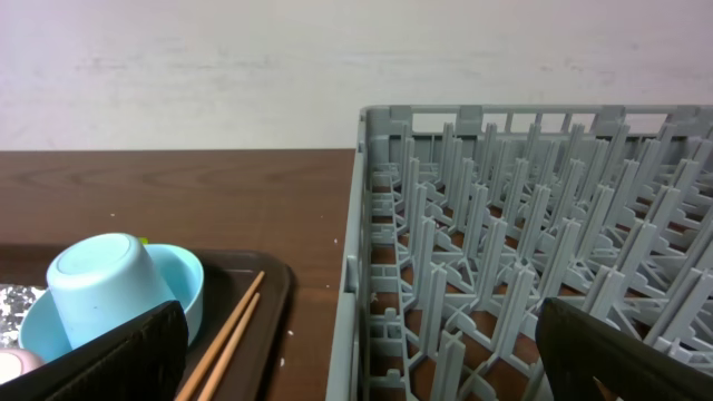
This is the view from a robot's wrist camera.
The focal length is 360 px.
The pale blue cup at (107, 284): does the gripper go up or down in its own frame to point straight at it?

down

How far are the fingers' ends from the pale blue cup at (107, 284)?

20.8cm

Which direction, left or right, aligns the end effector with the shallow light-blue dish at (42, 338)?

left

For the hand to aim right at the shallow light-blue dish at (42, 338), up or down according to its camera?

down

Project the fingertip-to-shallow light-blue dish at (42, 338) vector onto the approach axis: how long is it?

11.4cm

